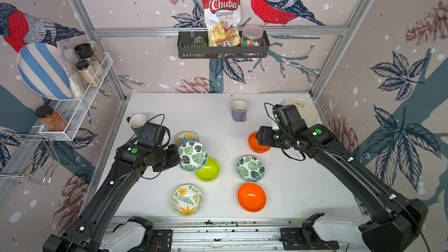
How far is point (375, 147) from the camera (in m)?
0.831
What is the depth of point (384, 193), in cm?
41.8
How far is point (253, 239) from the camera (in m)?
0.759
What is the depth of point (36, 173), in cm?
67.7
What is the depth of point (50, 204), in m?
0.727
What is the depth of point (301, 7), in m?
0.902
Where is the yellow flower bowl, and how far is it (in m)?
(187, 200), 0.829 m
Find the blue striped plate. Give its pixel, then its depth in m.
(41, 67), 0.679 m
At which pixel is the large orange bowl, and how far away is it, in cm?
(251, 196), 82.5 cm
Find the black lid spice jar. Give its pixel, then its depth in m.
(95, 56), 0.847 m
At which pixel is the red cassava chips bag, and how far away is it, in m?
(222, 5), 0.805 m
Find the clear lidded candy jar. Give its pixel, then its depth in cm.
(252, 34), 83.0 cm
